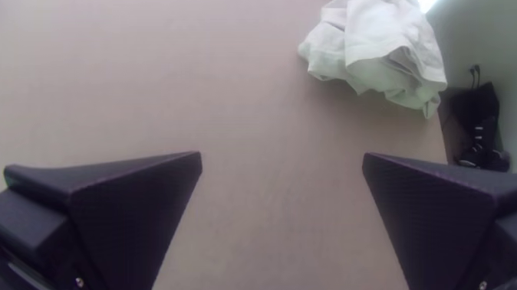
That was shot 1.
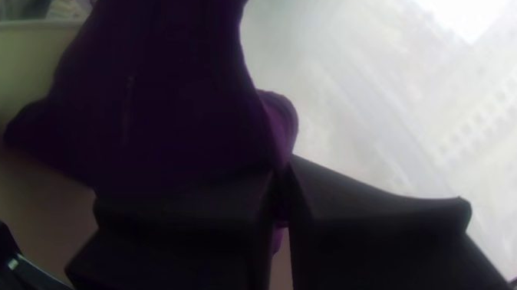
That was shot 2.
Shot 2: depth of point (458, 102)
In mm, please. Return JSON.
{"value_mm": 445}
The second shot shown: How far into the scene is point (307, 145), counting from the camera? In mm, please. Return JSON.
{"value_mm": 765}
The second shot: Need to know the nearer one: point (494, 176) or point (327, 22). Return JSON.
{"value": "point (494, 176)"}
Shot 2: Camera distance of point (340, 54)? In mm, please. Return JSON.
{"value_mm": 616}
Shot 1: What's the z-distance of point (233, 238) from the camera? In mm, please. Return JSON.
{"value_mm": 268}
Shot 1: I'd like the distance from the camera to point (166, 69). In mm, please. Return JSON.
{"value_mm": 309}
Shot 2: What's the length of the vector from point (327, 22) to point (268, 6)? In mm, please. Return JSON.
{"value_mm": 221}
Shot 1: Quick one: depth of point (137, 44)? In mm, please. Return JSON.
{"value_mm": 315}
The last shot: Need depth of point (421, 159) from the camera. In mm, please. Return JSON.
{"value_mm": 540}
